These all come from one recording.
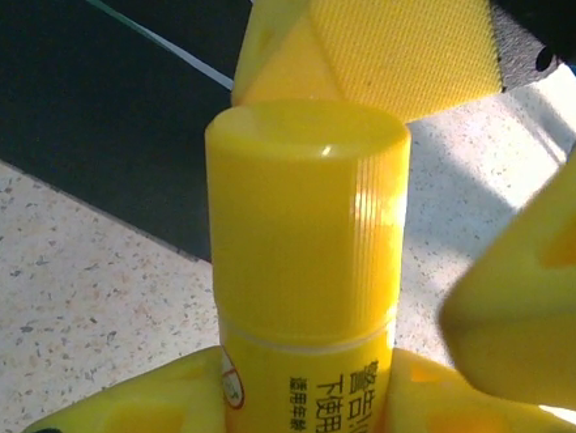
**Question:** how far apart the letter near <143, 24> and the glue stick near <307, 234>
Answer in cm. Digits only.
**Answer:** 29.0

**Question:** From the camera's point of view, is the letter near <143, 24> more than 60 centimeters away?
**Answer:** no

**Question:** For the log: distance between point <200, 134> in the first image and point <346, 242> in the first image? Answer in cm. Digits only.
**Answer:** 26.1

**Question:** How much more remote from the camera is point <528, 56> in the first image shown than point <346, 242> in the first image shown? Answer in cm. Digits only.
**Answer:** 5.6

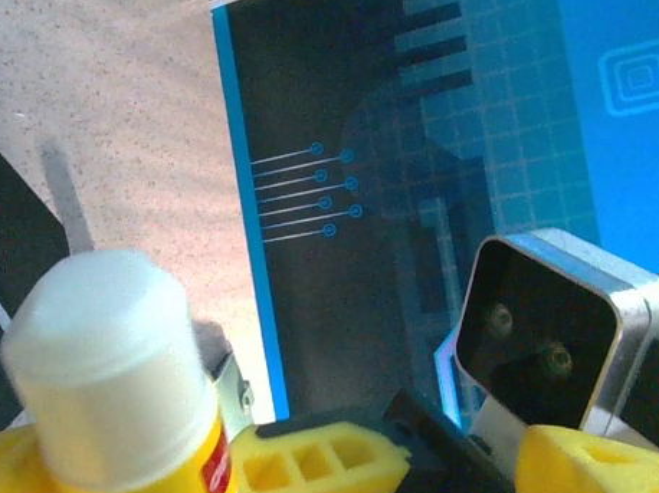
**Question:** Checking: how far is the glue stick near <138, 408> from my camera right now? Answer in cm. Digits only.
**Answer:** 6.3

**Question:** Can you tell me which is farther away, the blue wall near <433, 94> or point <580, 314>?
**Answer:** blue wall near <433, 94>

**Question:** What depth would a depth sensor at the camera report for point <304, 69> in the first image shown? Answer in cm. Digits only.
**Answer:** 8.7

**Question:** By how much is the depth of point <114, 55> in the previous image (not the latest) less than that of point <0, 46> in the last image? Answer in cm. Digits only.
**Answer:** 7.7

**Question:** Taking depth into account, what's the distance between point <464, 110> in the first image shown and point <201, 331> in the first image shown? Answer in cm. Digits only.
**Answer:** 31.2

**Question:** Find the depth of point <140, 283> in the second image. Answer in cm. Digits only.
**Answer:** 6.6

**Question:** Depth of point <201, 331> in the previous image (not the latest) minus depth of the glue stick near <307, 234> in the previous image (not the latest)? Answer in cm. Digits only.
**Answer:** 22.7

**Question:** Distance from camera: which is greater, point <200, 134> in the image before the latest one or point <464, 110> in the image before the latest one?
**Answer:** point <464, 110> in the image before the latest one

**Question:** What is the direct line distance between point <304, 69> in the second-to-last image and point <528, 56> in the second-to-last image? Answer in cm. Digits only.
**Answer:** 5.8

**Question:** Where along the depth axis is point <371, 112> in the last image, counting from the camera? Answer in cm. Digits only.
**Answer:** 73.6

